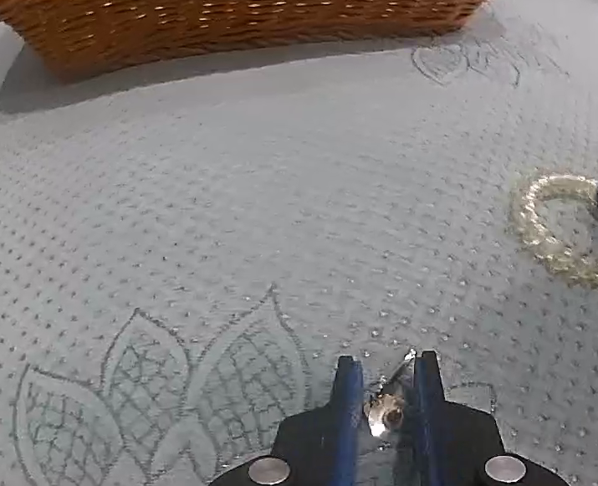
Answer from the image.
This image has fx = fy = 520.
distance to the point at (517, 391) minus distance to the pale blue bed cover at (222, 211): -49mm.
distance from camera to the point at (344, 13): 241mm.
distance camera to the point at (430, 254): 153mm.
